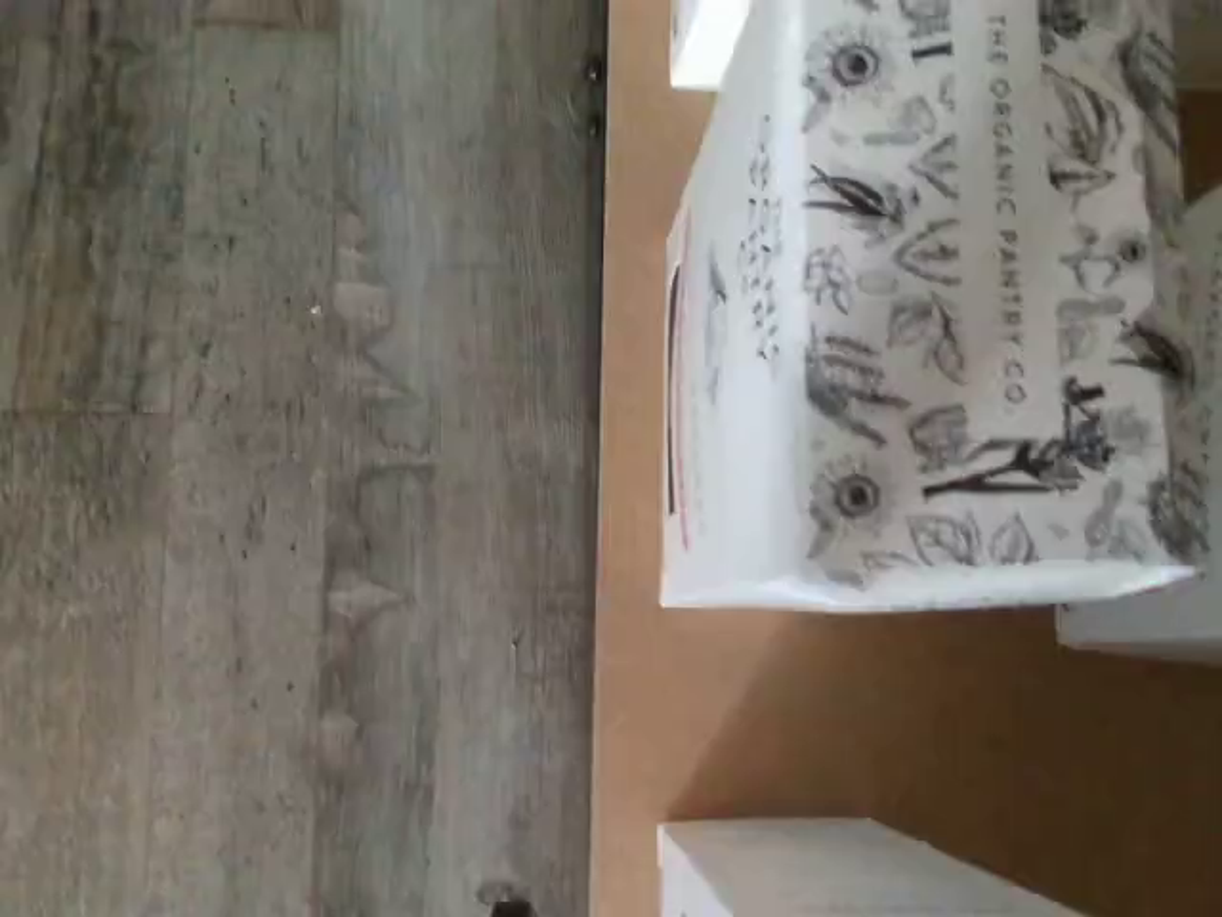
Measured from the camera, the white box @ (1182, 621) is 29cm away.
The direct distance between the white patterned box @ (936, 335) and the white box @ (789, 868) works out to 14cm.
